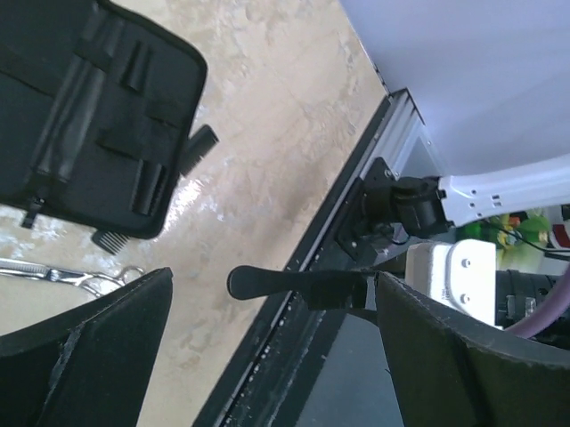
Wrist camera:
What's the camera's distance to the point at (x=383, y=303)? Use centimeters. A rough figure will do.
13
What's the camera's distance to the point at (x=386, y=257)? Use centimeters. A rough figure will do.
66
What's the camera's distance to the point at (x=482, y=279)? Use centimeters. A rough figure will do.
20
